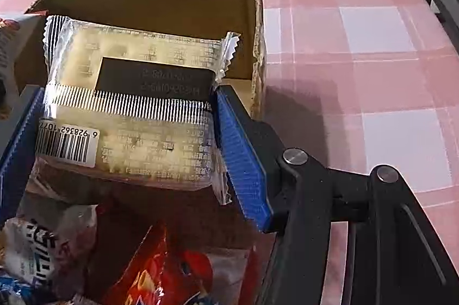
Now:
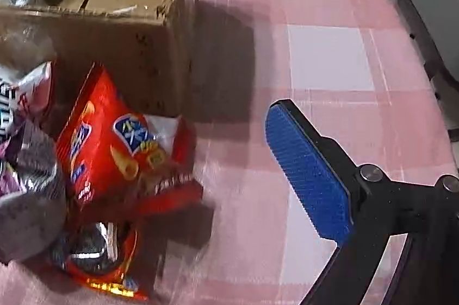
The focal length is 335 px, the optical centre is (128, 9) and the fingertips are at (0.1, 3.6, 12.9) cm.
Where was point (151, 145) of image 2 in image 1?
out of view
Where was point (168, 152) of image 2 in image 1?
[237, 300]
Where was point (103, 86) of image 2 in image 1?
[163, 254]
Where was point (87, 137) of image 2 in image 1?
out of view
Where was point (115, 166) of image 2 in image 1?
out of view
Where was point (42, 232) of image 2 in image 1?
out of view
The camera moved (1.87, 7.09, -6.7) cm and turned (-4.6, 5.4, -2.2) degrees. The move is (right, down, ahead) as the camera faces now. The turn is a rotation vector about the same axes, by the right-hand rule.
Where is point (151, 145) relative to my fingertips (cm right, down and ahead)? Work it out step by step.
In image 1: out of view, so can't triangulate
Depth by eye ≈ 19.8 cm
Right of the camera ≈ 1.5 cm
Down from the camera ≈ 8.5 cm
From the fingertips = (right, down, depth) − fingertips = (1.5, 8.5, 19.8) − (0.1, 3.6, 12.9) = (1.4, 4.9, 6.9) cm
Is that point where the fingertips would close? no
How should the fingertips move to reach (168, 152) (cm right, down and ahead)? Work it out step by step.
In image 1: (237, 300)
Lens distortion: too large to triangulate
Depth by eye ≈ 23.9 cm
Right of the camera ≈ 3.1 cm
Down from the camera ≈ 11.0 cm
From the fingertips = (right, down, depth) − fingertips = (3.1, 11.0, 23.9) − (0.1, 3.6, 12.9) = (3.0, 7.4, 11.0) cm
Is that point where the fingertips would close? no
